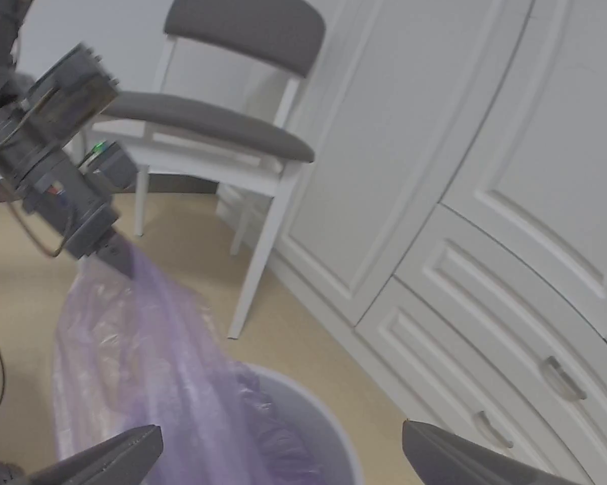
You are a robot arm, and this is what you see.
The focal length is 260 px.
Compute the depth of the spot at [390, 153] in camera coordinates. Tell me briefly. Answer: Somewhere near 0.577 m.
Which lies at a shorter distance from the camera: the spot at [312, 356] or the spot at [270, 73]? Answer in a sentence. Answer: The spot at [312, 356] is nearer.
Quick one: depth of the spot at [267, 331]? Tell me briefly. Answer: Estimated at 0.639 m.
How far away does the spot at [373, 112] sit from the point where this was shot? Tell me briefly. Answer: Maybe 0.596 m.
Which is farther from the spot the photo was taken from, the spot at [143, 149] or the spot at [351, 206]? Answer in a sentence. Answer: The spot at [351, 206], it's more distant.
